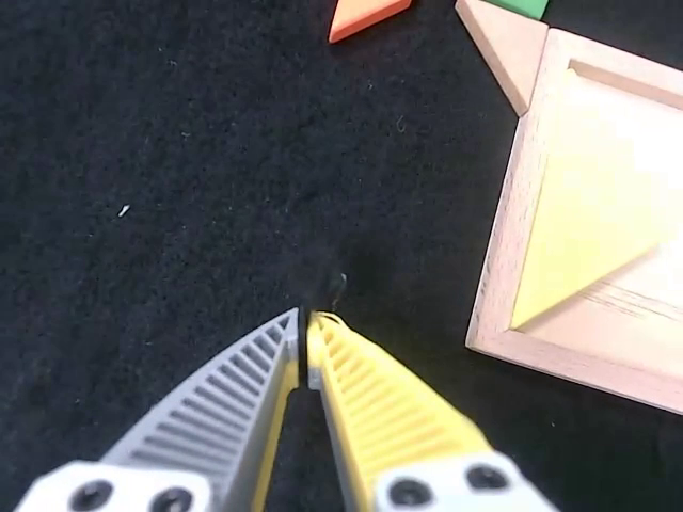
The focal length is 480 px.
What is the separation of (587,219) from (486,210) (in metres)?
0.035

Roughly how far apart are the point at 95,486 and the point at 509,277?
0.438 feet

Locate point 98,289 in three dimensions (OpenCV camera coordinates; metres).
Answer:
(-0.071, 0.012, 0.150)

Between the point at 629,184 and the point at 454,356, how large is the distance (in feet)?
0.292

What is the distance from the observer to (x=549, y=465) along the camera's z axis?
6.15 inches

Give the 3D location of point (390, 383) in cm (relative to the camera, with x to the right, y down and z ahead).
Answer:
(1.2, 2.8, 10.1)

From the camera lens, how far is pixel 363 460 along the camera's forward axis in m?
0.081

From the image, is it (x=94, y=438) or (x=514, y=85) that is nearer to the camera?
(x=94, y=438)

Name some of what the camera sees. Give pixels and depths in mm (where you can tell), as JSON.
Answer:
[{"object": "tan triangle", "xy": [502, 47], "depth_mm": 177}, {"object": "orange parallelogram", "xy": [368, 14]}, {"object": "square wooden tray", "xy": [502, 267], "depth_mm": 163}, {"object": "yellow triangle", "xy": [598, 229], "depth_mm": 169}]

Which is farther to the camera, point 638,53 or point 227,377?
point 638,53

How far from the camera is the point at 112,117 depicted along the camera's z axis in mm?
160

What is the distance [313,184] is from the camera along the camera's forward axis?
16.4cm

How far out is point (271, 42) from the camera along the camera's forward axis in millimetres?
171

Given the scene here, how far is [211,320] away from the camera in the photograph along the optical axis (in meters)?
0.152

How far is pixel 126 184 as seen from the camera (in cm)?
15.7

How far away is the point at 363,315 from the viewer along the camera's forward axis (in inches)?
6.20

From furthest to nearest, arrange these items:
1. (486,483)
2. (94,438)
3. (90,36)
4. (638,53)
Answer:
(638,53)
(90,36)
(94,438)
(486,483)

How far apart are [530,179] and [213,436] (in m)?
0.136
